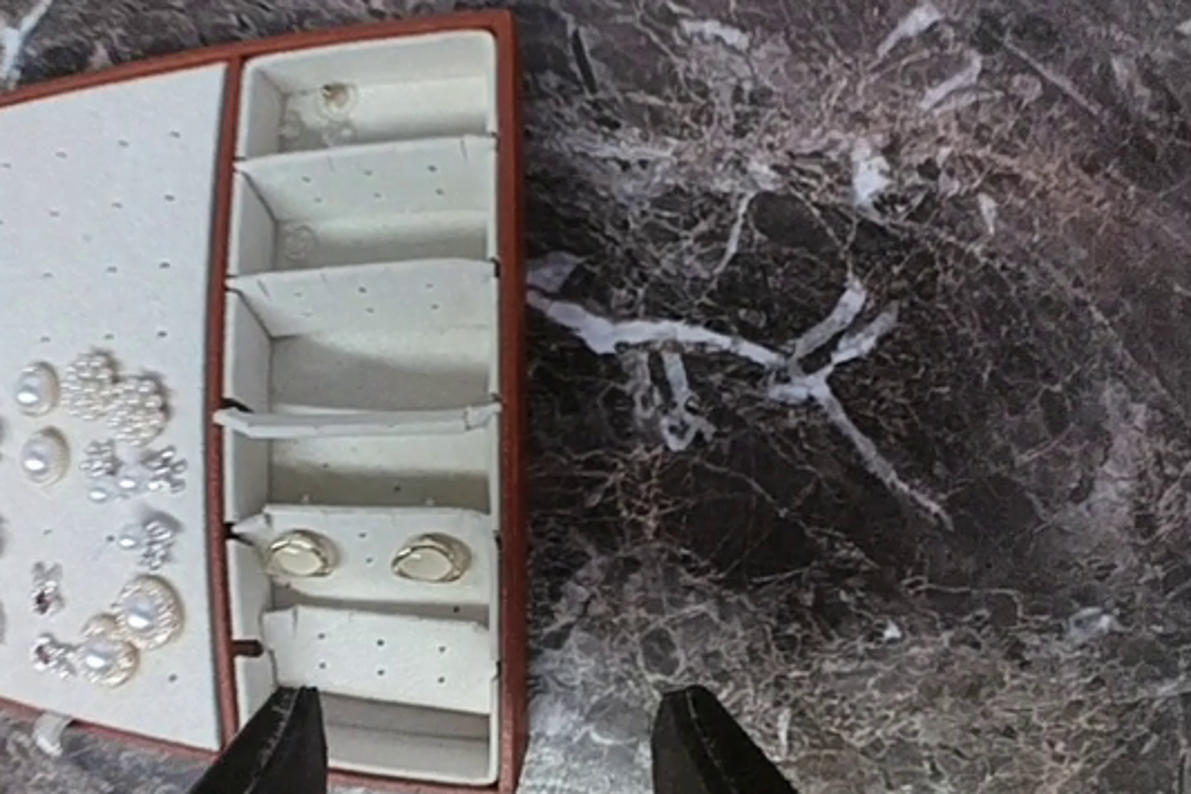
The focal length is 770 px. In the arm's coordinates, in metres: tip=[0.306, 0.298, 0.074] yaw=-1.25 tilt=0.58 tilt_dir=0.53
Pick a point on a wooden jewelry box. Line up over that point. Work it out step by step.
Wooden jewelry box: at (166, 408)
Spot straight below the gripper: (519, 647)
Gap right in the image ≈ -0.072 m
Gap up in the image ≈ 0.044 m
Image right, in the arm's axes = (cos(yaw), sin(yaw)) = (cos(-1.25), sin(-1.25)) = (0.315, -0.949)
Image up, in the arm's axes = (-sin(yaw), cos(yaw)) = (0.949, 0.315)
Move = gap right × image right + gap up × image up = -0.072 × (0.315, -0.949) + 0.044 × (0.949, 0.315) = (0.019, 0.082) m
Goal = tip + move = (0.306, 0.298) + (0.019, 0.082) = (0.325, 0.380) m
Length of the move = √(0.019² + 0.082²) = 0.084 m
Already lined up (within 0.02 m)? 0.084 ≥ 0.02, so no
